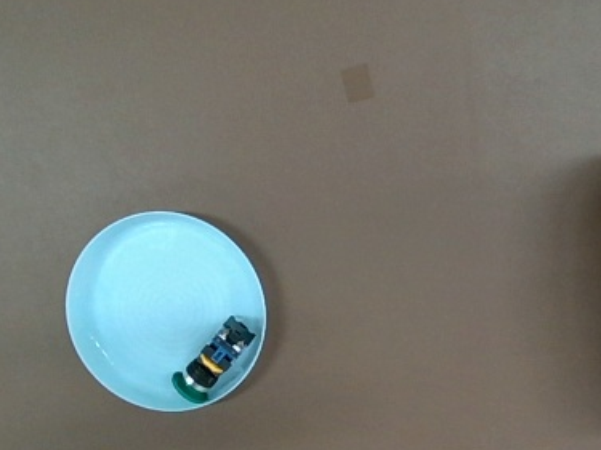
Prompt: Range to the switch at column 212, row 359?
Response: About 546 mm.

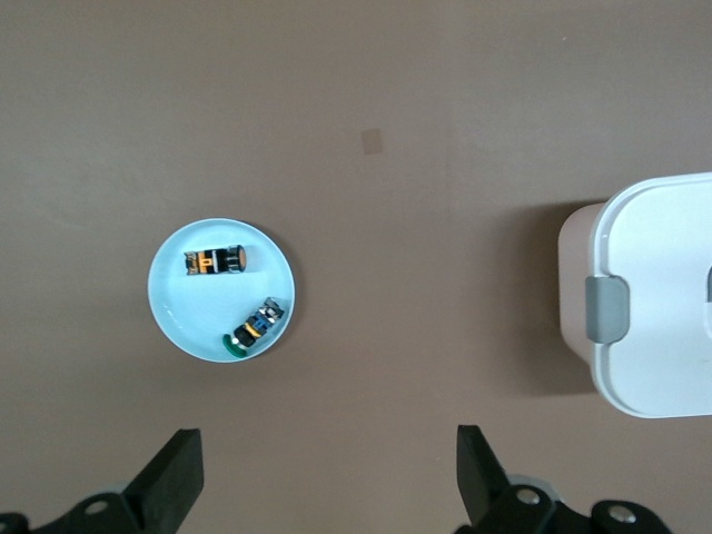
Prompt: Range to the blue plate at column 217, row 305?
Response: About 564 mm.

